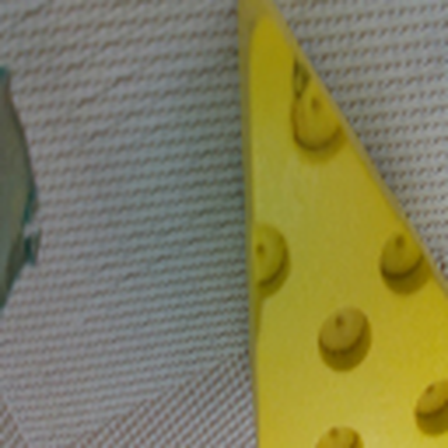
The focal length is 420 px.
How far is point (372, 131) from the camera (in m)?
0.090
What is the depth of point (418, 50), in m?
0.085
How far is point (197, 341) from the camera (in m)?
0.103
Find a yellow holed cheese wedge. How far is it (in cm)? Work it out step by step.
Pixel: (334, 264)
Edges: (249, 227), (406, 221)
Size in the image = √((406 - 249)² + (227 - 221)²) = 157 px
Real size ≈ 2.6 cm
Distance from the camera = focal length · real size / size in the image = 420 · 2.6 / 157 = 7.0 cm
